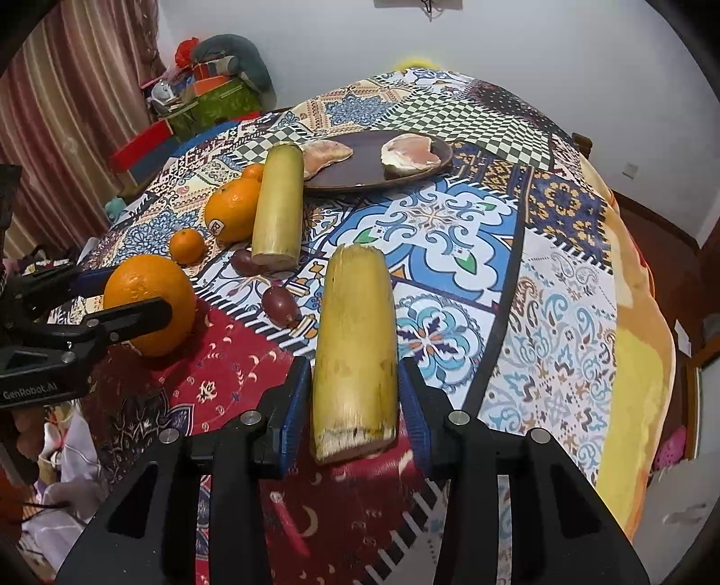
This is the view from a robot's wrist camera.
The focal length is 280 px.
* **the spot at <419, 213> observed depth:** 20.6 centimeters
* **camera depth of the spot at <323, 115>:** 38.2 centimeters
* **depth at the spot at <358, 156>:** 29.5 centimeters
